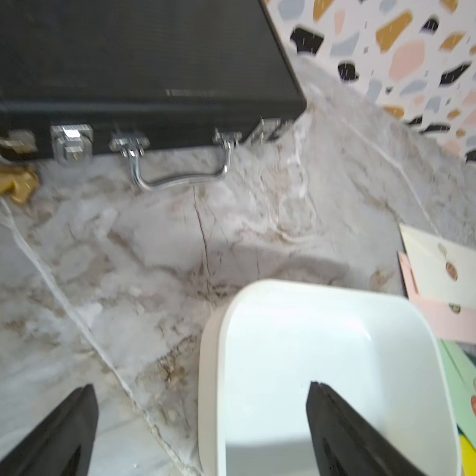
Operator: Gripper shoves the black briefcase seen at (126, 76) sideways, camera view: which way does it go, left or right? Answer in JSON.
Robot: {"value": "left"}
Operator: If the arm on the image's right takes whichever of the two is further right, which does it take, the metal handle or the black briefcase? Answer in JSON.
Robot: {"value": "the metal handle"}
